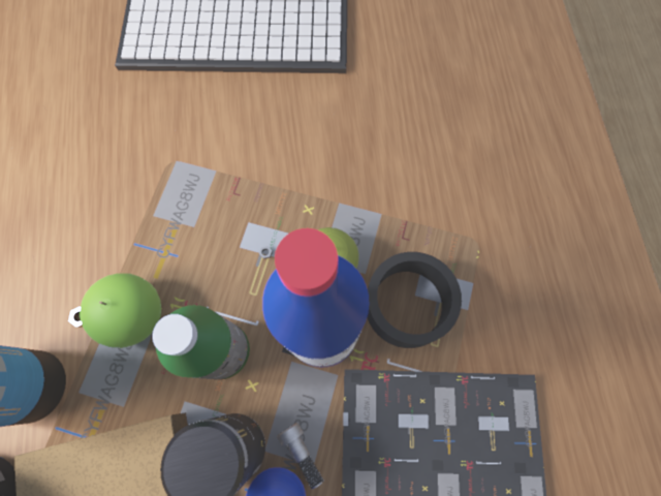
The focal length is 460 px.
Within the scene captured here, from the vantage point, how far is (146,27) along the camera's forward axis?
0.608 metres

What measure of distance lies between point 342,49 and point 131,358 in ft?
1.490

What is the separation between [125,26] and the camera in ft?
2.010

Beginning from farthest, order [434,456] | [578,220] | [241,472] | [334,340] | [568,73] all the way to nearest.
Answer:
[568,73], [578,220], [434,456], [241,472], [334,340]

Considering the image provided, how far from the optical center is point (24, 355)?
44.5 cm

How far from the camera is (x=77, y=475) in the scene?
0.423 m

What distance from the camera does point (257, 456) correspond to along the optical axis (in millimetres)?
420

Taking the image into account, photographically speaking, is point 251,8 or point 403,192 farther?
point 251,8

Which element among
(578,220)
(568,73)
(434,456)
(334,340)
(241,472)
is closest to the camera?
(334,340)

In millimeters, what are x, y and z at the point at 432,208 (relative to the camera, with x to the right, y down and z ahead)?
(121, -47, 548)

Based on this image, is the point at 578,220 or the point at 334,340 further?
the point at 578,220

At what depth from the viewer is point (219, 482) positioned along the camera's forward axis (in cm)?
35.3

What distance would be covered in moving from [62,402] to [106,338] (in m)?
0.108

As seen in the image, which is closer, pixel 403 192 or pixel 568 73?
pixel 403 192

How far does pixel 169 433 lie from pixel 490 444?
0.314m

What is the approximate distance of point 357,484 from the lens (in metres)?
0.453

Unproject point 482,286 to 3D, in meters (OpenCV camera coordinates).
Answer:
(0.172, 0.044, 0.520)

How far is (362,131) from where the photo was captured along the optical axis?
0.579 meters

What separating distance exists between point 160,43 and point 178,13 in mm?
52

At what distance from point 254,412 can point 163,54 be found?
0.460m

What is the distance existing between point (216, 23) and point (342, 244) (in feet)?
1.193

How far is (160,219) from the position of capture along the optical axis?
21.50 inches

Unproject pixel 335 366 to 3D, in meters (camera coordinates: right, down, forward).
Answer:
(0.005, 0.127, 0.495)
